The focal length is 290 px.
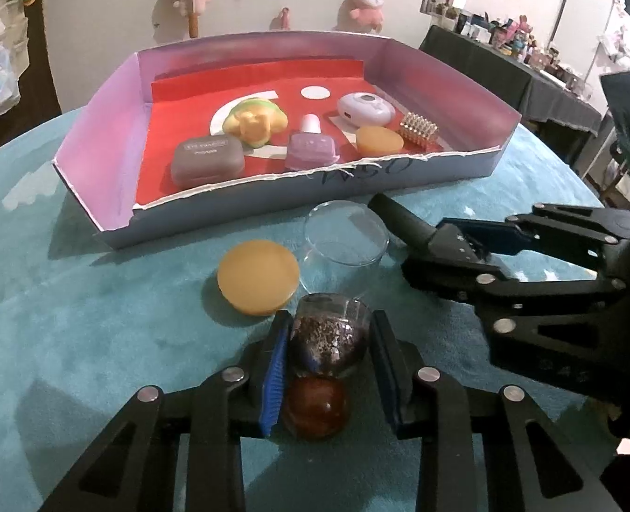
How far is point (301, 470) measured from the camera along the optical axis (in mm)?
92

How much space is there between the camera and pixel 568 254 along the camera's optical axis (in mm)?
109

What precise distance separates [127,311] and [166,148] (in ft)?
0.465

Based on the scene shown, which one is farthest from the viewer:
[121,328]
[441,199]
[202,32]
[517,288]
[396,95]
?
[202,32]

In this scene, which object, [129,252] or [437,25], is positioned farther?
[437,25]

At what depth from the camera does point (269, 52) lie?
10.32 inches

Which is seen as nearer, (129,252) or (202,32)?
(129,252)

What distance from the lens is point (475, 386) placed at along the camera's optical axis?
116 mm

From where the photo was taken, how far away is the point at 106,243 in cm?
13.1

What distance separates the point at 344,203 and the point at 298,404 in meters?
0.090

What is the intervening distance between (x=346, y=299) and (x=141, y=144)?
0.219 metres

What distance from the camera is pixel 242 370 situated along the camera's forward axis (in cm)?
8.0

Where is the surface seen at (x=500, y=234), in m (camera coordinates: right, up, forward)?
(0.102, 0.011, 0.135)

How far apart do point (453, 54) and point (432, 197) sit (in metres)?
1.353

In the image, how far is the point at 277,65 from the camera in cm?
27.2

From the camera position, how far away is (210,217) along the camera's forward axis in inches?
5.73

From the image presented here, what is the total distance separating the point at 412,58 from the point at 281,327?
0.332 meters

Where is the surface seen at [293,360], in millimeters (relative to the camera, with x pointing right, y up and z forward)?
(-8, -39, 102)

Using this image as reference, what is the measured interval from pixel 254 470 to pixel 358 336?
7.1cm

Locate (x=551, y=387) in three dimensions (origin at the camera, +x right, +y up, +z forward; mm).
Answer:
(137, -79, 112)

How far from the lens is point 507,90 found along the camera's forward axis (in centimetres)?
82.4

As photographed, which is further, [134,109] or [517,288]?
[134,109]

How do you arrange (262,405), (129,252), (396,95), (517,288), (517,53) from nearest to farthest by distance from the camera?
(262,405), (517,288), (129,252), (396,95), (517,53)
